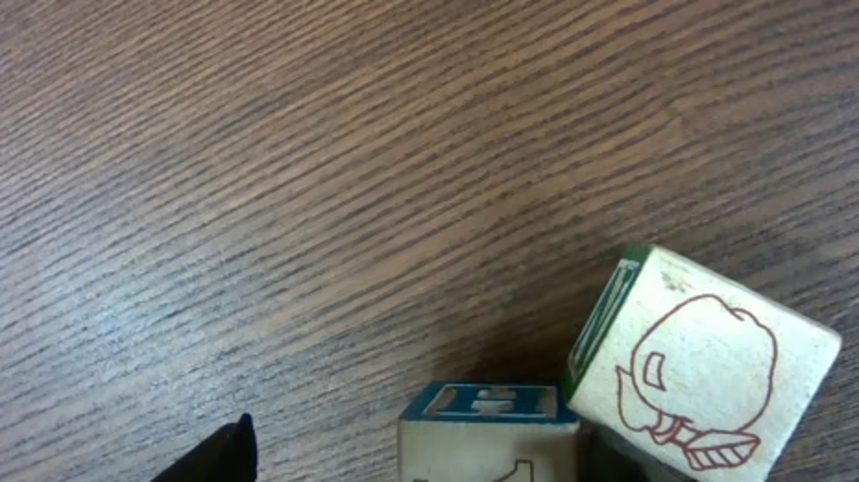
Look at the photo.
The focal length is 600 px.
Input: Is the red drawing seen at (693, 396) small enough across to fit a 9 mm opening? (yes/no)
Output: No.
